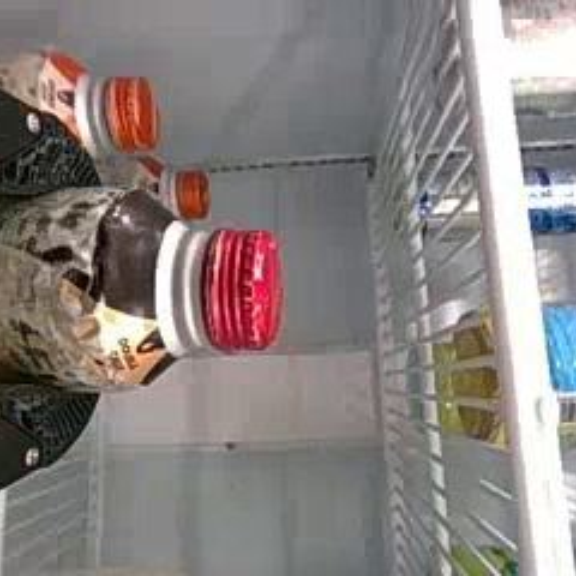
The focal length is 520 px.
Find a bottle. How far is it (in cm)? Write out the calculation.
Position in the image: (63, 289)
Endpoints: (60, 193), (60, 385)
Size in pixels = 385 − 193 = 192 px
Real size ≈ 5.7 cm
Distance from the camera = focal length × real size / size in pixels = 520 × 5.7 / 192 = 15.4 cm
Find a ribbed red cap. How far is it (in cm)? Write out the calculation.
Position in the image: (243, 284)
Endpoints: (243, 231), (243, 349)
Size in pixels = 349 − 231 = 118 px
Real size ≈ 3.5 cm
Distance from the camera = focal length × real size / size in pixels = 520 × 3.5 / 118 = 15.4 cm
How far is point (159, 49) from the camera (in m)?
0.346
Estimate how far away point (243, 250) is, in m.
0.154
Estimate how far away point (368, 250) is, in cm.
52.1
